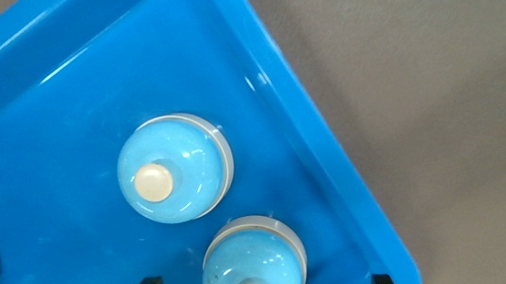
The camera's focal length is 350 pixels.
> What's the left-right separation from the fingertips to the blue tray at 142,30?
Left by 7.5 centimetres.
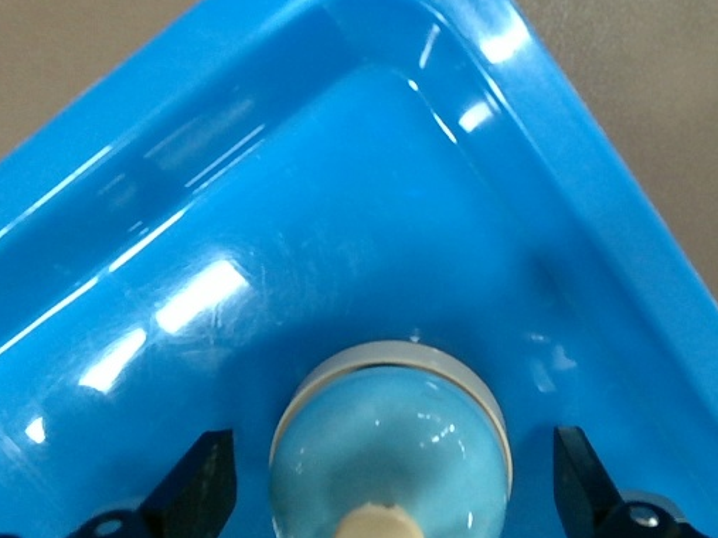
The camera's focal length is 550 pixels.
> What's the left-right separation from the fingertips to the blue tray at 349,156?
Left by 1.0 centimetres.
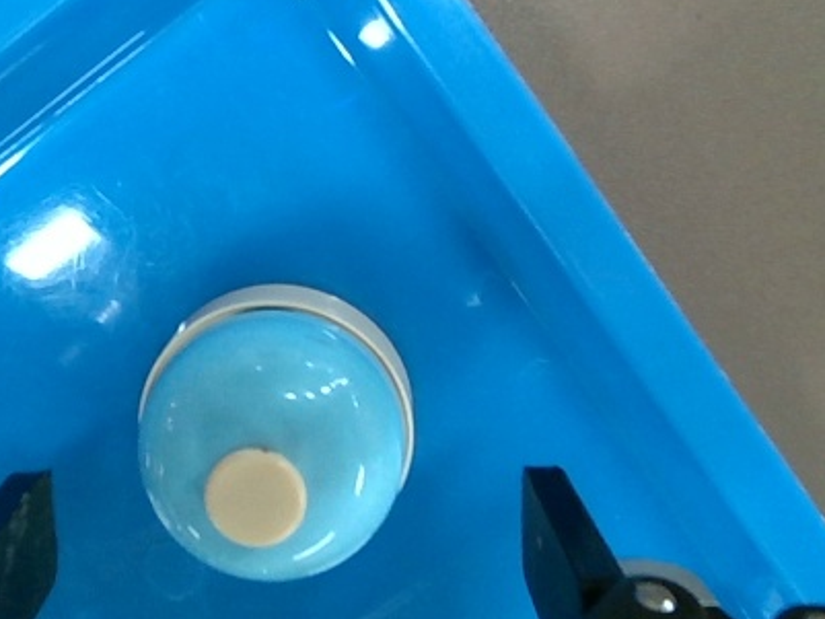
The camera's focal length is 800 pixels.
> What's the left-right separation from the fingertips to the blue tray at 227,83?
Left by 1.5 centimetres.
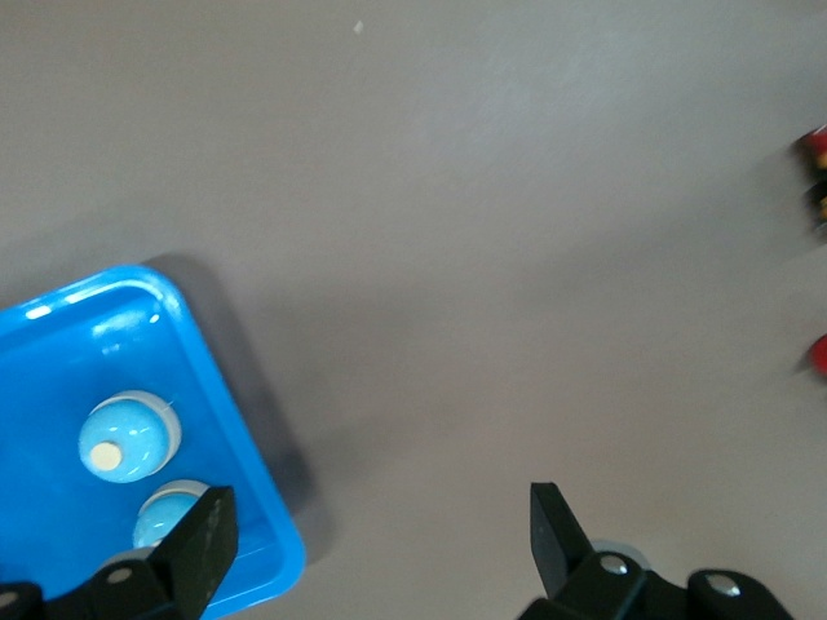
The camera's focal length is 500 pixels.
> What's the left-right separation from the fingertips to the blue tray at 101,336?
Left by 21.5 centimetres.
